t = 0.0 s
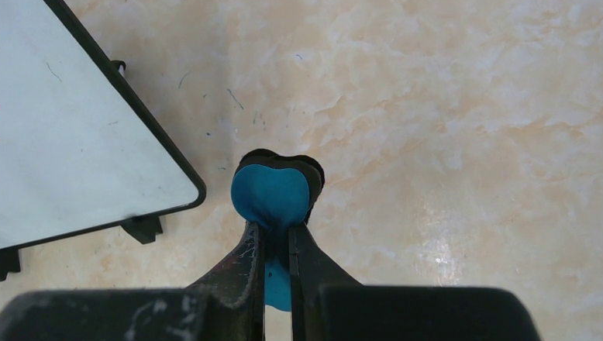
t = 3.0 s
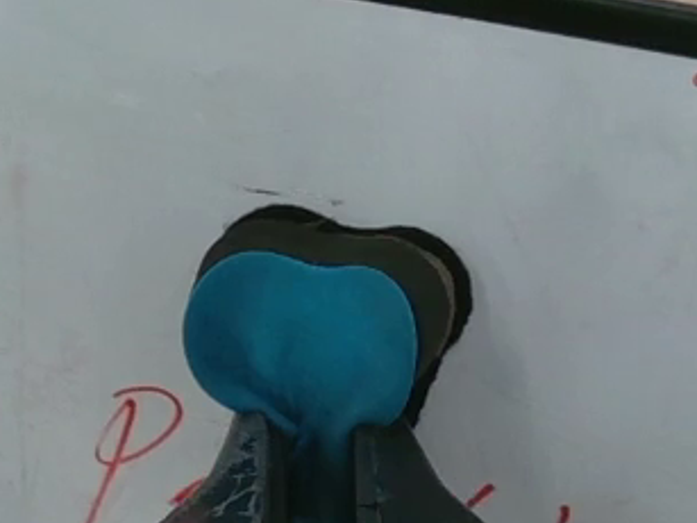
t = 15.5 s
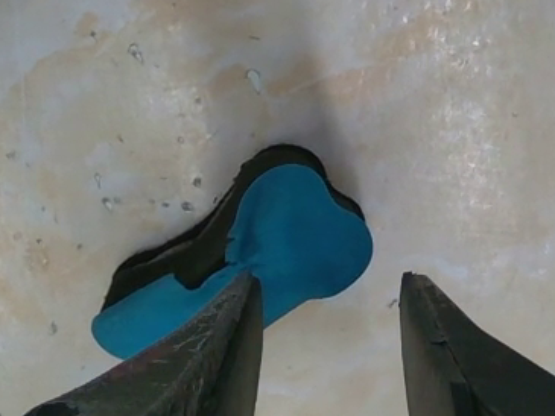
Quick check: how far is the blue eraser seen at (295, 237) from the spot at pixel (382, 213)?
around 29 millimeters
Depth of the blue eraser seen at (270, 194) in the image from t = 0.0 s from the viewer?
around 132 millimeters
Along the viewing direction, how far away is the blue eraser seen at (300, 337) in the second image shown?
around 126 millimeters
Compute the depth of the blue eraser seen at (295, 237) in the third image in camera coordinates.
around 169 millimeters
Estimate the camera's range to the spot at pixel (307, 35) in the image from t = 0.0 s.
around 295 millimeters
